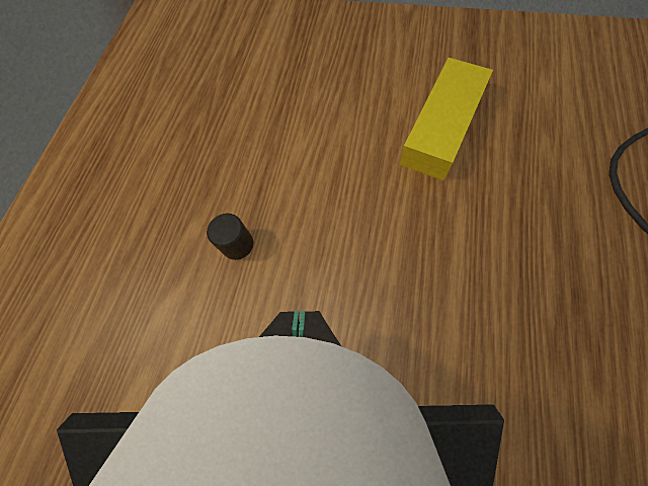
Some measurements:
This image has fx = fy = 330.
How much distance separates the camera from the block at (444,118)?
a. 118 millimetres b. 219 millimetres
b.
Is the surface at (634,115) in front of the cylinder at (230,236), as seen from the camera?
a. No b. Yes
a.
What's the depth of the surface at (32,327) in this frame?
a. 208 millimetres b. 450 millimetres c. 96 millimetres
a.
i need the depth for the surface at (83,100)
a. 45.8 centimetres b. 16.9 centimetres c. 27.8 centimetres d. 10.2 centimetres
c.
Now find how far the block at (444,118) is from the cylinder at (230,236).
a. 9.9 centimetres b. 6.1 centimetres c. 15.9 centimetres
c.
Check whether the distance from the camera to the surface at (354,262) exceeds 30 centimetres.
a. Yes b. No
b.
